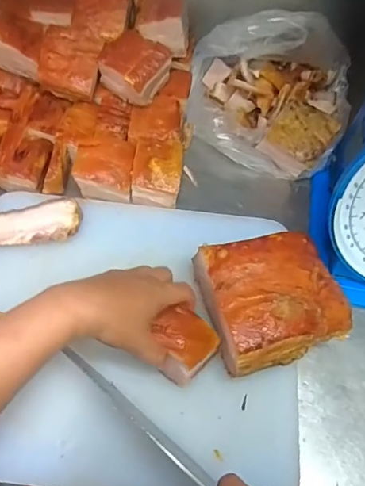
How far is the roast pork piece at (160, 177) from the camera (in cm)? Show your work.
Edge pixels: (157, 139), (157, 206)
Real span ≈ 9.0 cm
Apparent span = 206 − 139 = 67 px
Focal length ≈ 440 px
Distance from the camera = focal length × real span ÷ apparent span = 440 × 9.0 ÷ 67 = 59.1 cm
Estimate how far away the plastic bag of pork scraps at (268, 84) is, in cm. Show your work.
Edge pixels: (272, 9), (273, 176)
Real span ≈ 23.9 cm
Apparent span = √((273 − 272)² + (176 − 9)²) = 167 px
Distance from the camera = focal length × real span ÷ apparent span = 440 × 23.9 ÷ 167 = 63.0 cm
